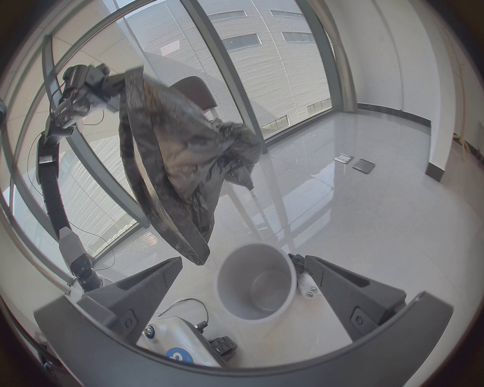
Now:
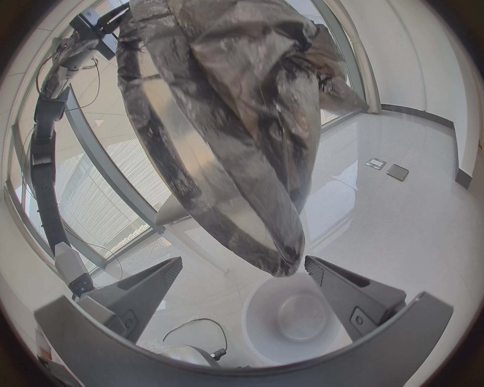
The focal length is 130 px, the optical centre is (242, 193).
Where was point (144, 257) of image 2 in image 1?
[131, 251]
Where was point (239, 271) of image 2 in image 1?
[217, 254]
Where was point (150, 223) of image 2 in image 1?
[136, 218]
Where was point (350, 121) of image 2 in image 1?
[327, 119]
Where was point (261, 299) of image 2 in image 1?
[230, 269]
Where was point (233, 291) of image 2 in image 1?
[212, 272]
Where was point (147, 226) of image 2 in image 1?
[132, 222]
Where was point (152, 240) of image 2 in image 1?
[138, 235]
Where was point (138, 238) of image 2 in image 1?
[124, 234]
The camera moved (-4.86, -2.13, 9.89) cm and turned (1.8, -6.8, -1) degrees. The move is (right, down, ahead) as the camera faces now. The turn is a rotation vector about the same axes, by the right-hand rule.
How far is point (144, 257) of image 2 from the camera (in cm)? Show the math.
Match in image 1: (131, 251)
Lens distortion: too large to triangulate
Estimated depth ≈ 100.0 cm
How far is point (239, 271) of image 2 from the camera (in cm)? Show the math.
Match in image 1: (217, 254)
Lens distortion: too large to triangulate
Estimated depth ≈ 57.5 cm
